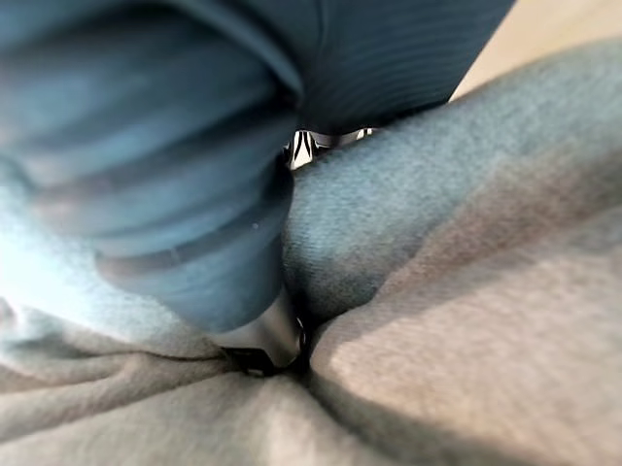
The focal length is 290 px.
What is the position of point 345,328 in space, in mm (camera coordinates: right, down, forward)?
(9, 18, 62)

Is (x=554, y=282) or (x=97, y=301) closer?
(x=554, y=282)

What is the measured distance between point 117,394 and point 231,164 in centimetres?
6.4

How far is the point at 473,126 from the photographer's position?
0.06 m

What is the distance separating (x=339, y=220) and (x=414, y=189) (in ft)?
0.06

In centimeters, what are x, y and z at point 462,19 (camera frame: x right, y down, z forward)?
(2.6, -3.7, 4.8)

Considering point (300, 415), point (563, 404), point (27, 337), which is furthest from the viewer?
point (27, 337)

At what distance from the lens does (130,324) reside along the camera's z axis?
2.69 inches

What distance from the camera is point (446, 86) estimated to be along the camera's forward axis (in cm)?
6.4

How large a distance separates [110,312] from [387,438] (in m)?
0.06

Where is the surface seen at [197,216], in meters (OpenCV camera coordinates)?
(-0.016, -0.004, 0.045)

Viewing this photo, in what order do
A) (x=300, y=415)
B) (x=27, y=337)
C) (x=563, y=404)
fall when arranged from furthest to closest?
(x=27, y=337)
(x=300, y=415)
(x=563, y=404)

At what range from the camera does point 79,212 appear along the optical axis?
4.1 centimetres

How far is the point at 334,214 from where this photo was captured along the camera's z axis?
0.07 metres

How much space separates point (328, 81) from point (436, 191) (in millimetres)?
34

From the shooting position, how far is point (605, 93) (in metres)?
0.05

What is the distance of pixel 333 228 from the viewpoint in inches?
2.73

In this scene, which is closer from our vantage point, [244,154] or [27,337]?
[244,154]

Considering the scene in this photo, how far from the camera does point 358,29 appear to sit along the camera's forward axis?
4.5cm

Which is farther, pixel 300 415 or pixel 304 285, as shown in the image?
pixel 304 285

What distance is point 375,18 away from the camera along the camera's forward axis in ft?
0.14

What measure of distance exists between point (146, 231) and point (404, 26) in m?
0.05
